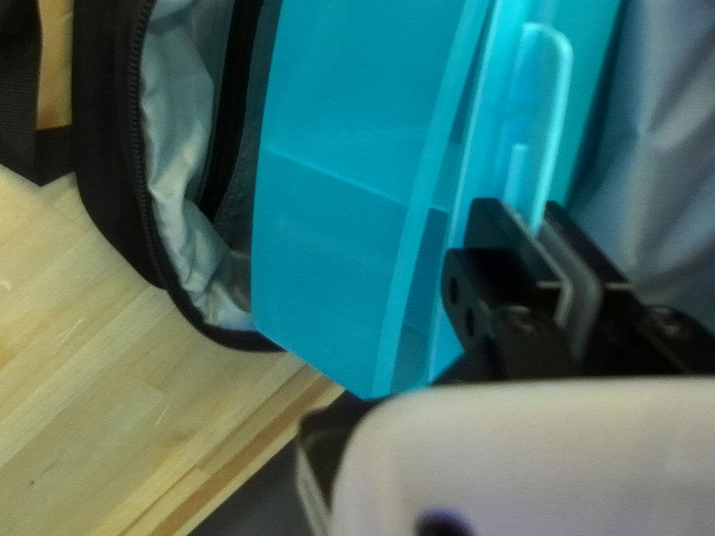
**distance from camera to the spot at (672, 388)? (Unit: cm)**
9.8 cm.

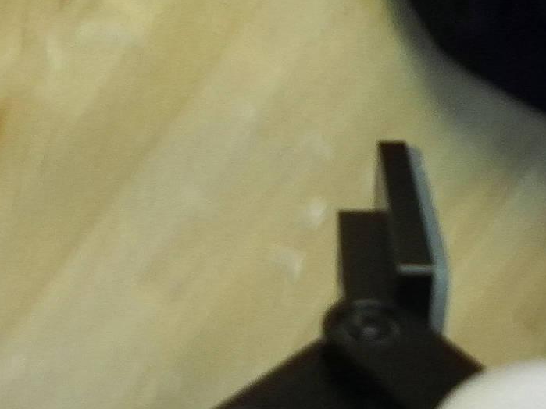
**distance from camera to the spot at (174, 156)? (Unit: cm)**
31.0 cm.

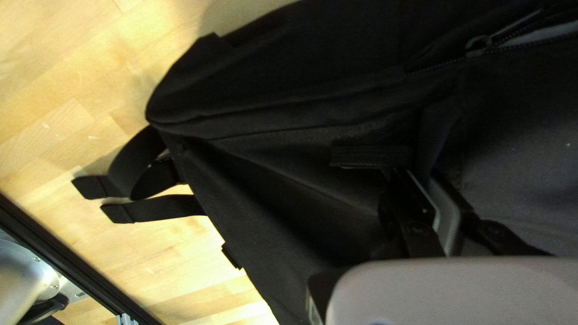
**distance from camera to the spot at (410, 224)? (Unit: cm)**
11.6 cm.

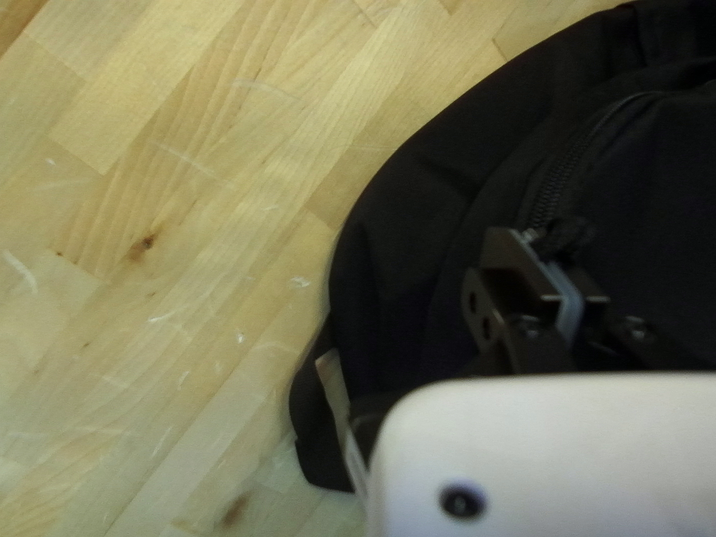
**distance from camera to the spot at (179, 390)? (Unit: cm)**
26.6 cm.

